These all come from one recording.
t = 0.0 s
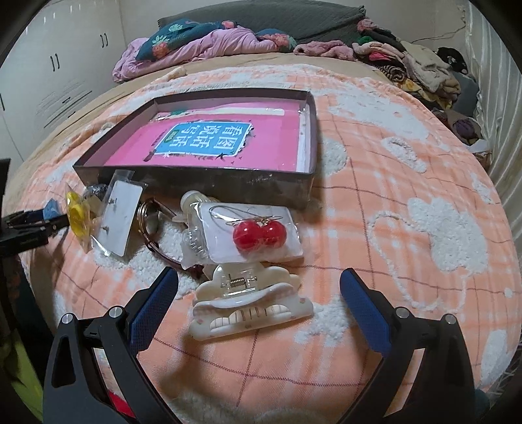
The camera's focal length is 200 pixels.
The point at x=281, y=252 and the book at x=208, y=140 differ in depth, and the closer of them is the point at x=281, y=252.
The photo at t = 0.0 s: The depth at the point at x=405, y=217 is 15.2 centimetres.
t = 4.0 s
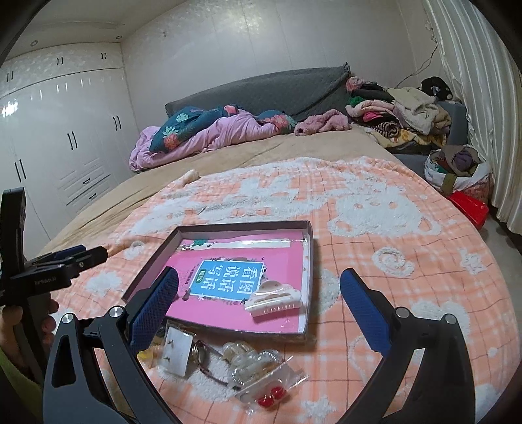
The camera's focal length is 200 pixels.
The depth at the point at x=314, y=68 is 164.0 centimetres.
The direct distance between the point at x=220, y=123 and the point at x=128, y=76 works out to 225.5 centimetres.
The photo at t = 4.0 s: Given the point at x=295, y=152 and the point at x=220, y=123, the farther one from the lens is the point at x=220, y=123.
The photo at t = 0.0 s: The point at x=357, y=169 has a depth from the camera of 19.0 centimetres.
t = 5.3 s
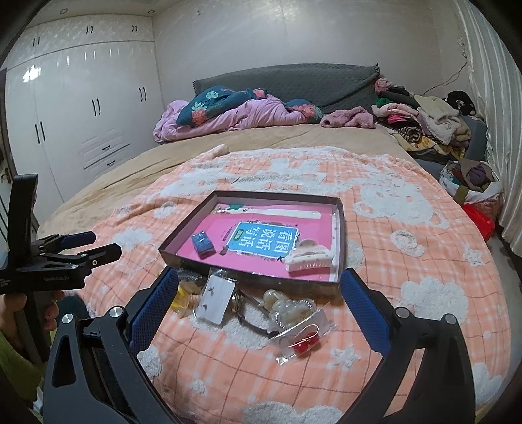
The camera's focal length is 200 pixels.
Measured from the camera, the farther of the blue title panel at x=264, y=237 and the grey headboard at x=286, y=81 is the grey headboard.
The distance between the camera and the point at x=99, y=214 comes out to 58.0 centimetres.
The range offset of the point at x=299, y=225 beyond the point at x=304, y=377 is 22.9 centimetres.
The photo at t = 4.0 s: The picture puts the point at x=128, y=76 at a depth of 200.0 centimetres.
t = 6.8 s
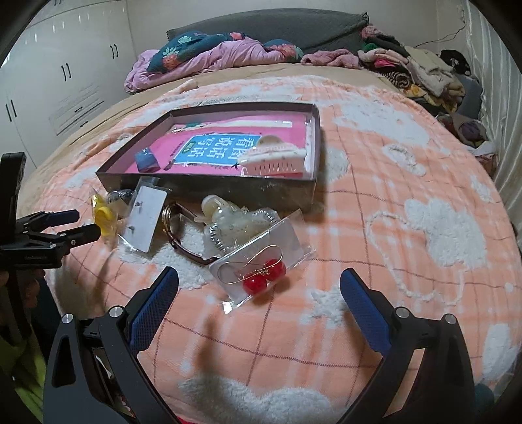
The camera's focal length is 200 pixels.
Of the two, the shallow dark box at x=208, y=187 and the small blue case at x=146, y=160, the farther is the small blue case.
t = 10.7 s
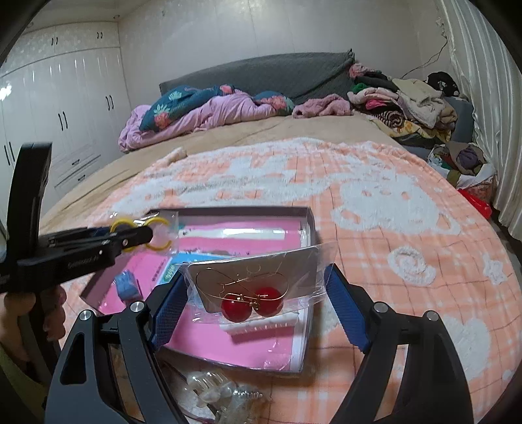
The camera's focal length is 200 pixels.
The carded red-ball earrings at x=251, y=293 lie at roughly 10.7 centimetres from the camera.
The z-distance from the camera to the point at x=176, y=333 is 18.3 centimetres.
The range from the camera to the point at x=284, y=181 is 45.2 centimetres.
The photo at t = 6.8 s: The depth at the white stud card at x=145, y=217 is 17.9 centimetres.
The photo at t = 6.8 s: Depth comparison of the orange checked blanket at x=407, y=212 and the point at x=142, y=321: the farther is the orange checked blanket at x=407, y=212.
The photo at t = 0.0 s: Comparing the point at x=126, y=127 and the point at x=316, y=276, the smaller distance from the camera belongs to the point at x=316, y=276.
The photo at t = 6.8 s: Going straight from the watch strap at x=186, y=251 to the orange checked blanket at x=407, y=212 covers 22.7 centimetres.
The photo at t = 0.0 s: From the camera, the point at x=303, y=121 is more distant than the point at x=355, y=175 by 8.6 centimetres.
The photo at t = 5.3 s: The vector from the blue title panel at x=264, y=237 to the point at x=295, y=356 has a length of 22.4 centimetres.
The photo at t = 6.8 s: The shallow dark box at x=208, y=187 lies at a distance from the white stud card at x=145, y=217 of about 7.3 centimetres.
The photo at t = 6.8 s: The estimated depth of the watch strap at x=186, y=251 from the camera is 17.0 centimetres.
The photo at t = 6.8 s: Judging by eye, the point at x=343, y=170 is 22.0 centimetres from the camera.
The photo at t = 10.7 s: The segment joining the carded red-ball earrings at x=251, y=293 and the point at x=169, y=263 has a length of 21.4 centimetres.
